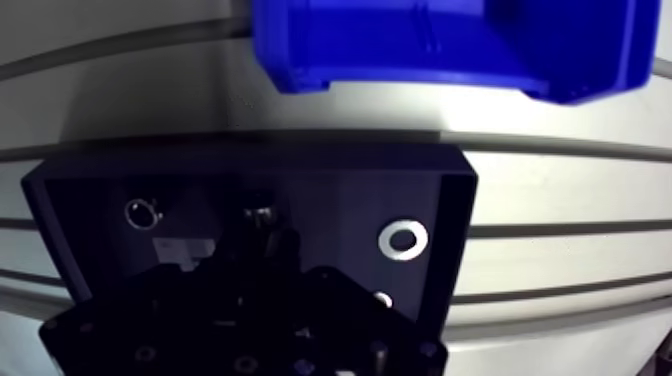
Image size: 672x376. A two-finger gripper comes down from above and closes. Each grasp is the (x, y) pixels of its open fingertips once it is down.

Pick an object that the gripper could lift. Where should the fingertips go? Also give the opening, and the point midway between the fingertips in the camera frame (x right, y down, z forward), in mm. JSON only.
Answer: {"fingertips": [[119, 216], [184, 192]], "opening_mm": 44, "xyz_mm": [-90, 3, 173]}

